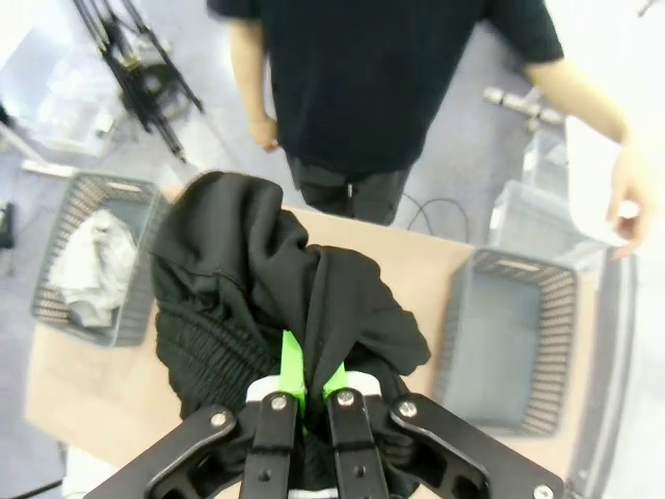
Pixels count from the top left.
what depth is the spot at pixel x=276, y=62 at 23.1 inches
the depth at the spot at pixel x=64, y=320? 25.1 inches
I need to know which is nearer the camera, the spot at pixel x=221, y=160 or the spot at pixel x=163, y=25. The spot at pixel x=221, y=160
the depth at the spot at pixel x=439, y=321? 26.5 inches
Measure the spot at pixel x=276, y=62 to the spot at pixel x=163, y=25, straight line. 81.8 inches
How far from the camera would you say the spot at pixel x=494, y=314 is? 26.5 inches
